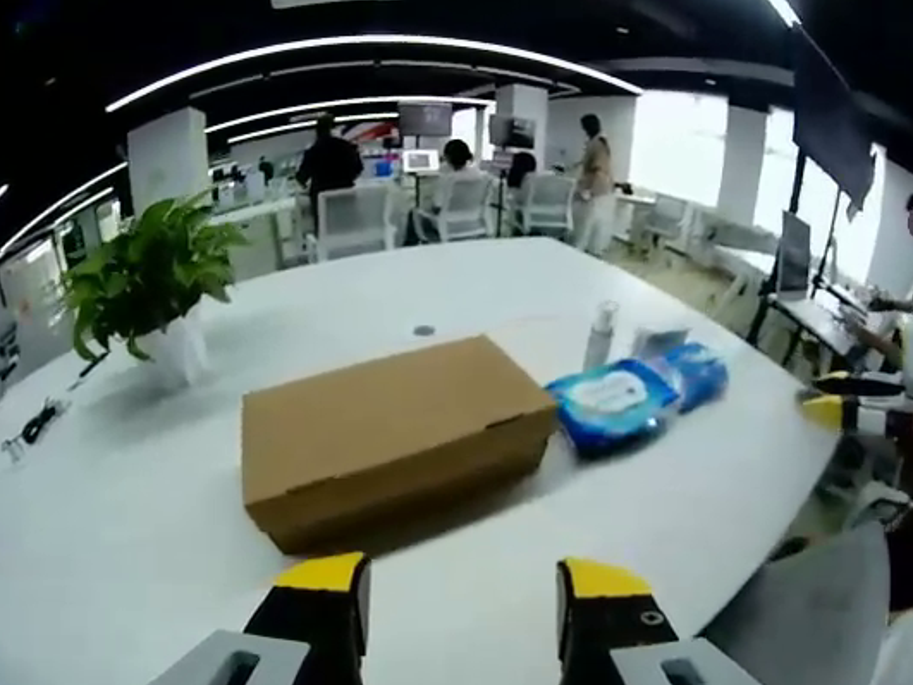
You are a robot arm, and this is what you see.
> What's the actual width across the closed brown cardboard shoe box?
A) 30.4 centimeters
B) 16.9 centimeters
B
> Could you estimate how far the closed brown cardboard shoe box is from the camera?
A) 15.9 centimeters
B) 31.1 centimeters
B
